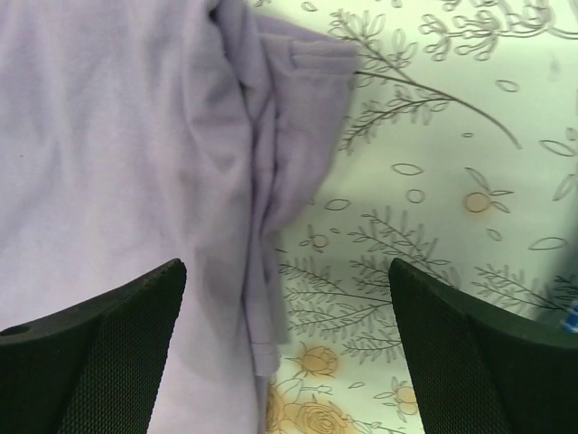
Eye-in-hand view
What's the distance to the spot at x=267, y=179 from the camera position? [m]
I'd say 0.151 m.
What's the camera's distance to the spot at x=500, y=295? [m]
Looks like 0.141 m.
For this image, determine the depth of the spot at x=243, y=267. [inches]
6.4 in or so.
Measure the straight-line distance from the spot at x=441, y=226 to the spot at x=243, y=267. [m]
It comes to 0.086 m.
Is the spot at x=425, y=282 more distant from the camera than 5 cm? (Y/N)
Y.
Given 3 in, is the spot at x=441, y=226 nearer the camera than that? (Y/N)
N.
